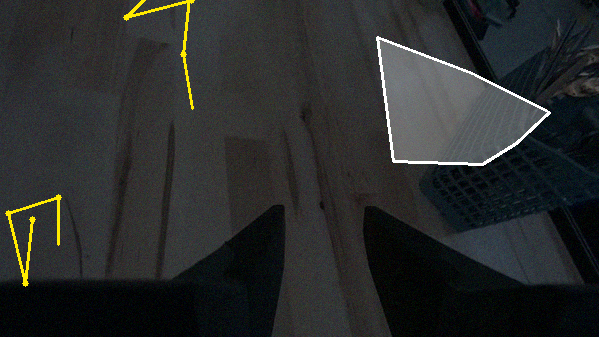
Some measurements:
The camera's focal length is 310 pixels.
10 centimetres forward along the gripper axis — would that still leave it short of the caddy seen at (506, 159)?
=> yep
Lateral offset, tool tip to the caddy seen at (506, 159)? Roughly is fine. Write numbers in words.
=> right: twenty centimetres
